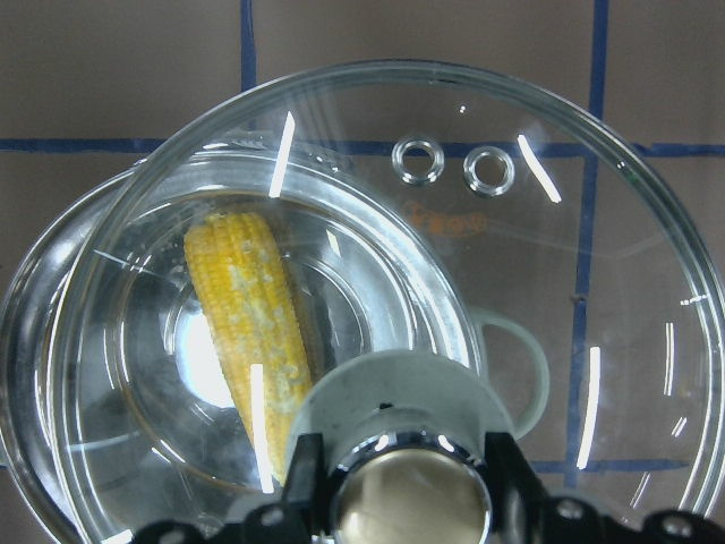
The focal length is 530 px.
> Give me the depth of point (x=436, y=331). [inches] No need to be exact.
11 inches
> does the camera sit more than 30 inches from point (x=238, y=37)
No
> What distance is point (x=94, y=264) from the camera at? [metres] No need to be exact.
0.22 metres
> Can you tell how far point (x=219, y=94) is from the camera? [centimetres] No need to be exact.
36 centimetres
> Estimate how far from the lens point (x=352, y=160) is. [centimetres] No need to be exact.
37 centimetres
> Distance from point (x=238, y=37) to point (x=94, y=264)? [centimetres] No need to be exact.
21 centimetres
